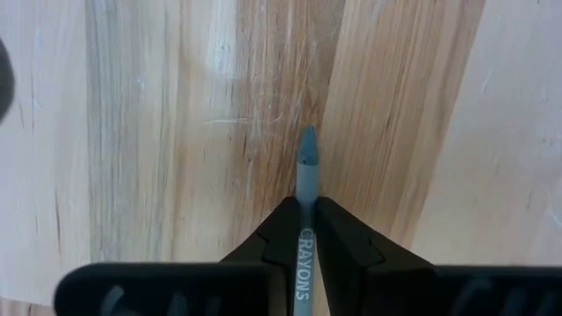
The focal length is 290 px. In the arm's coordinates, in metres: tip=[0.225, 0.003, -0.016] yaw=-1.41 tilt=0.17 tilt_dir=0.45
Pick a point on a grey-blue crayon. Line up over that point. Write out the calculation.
Grey-blue crayon: at (306, 171)
Going straight down, the gripper lands at: (309, 210)
Error right in the image ≈ -0.001 m
Error up in the image ≈ 0.017 m
Image right, in the arm's axes = (cos(yaw), sin(yaw)) = (cos(-1.41), sin(-1.41)) = (0.160, -0.987)
Image up, in the arm's axes = (-sin(yaw), cos(yaw)) = (0.987, 0.160)
Move = error right · image right + error up · image up = -0.001 · (0.160, -0.987) + 0.017 · (0.987, 0.160) = (0.017, 0.004) m
Goal = tip + move = (0.225, 0.003) + (0.017, 0.004) = (0.242, 0.007) m
Length of the move = √(0.017² + 0.004²) = 0.017 m
Already lined up (within 0.02 m)? 0.017 < 0.02, so yes
